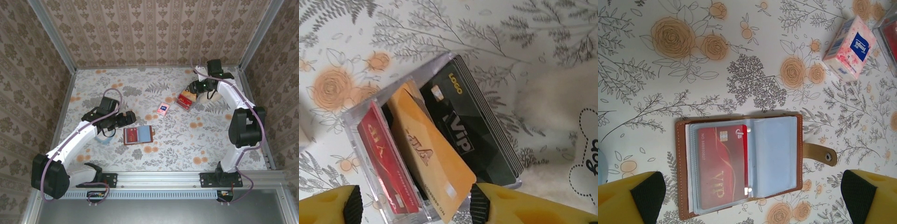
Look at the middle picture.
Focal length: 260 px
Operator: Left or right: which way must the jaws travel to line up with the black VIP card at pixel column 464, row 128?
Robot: right
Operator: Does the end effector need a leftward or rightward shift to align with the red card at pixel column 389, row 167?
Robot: left
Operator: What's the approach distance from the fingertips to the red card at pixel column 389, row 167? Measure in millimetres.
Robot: 91 millimetres
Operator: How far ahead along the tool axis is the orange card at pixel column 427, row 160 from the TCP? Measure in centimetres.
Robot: 7.2 centimetres
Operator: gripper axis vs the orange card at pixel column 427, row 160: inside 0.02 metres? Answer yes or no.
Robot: no
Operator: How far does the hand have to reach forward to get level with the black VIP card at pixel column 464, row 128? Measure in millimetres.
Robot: 80 millimetres
